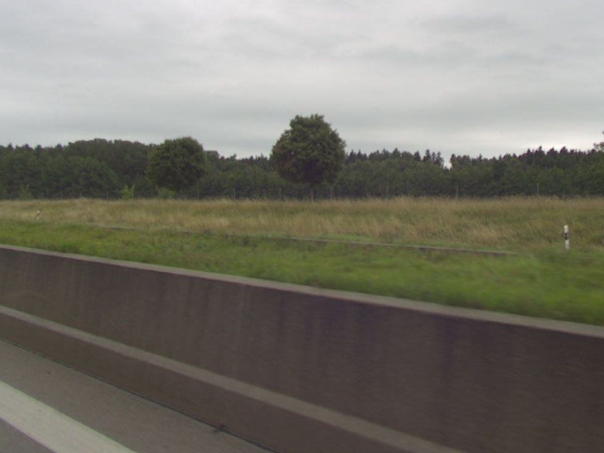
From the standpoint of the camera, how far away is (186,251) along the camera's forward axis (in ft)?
24.6

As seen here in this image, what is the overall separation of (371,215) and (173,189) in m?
39.2

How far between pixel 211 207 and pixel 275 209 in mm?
7452

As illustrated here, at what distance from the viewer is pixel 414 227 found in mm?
31508

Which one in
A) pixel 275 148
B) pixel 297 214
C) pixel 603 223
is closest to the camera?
pixel 603 223

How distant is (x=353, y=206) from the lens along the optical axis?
3882cm

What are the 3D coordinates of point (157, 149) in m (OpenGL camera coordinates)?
(-16.14, 8.50, -69.17)

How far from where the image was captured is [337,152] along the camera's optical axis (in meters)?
52.3

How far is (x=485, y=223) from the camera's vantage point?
2928 centimetres

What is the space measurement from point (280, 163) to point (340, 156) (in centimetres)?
541

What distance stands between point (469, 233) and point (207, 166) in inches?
1835

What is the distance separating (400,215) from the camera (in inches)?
1338

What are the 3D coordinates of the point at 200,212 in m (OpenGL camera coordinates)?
(-7.73, 1.13, -47.27)

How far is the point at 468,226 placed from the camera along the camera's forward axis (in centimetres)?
2875

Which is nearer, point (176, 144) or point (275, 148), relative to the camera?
point (275, 148)

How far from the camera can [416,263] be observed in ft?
17.8

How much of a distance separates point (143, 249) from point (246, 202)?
1472 inches

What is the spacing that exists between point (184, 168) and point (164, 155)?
8.51ft

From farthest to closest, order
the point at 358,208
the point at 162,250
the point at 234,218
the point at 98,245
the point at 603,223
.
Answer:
the point at 234,218 → the point at 358,208 → the point at 603,223 → the point at 98,245 → the point at 162,250

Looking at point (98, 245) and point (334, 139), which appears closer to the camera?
point (98, 245)

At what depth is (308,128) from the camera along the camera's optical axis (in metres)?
52.7

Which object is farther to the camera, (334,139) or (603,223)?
(334,139)

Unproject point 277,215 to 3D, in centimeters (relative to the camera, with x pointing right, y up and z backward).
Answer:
(-157, 71, -4094)
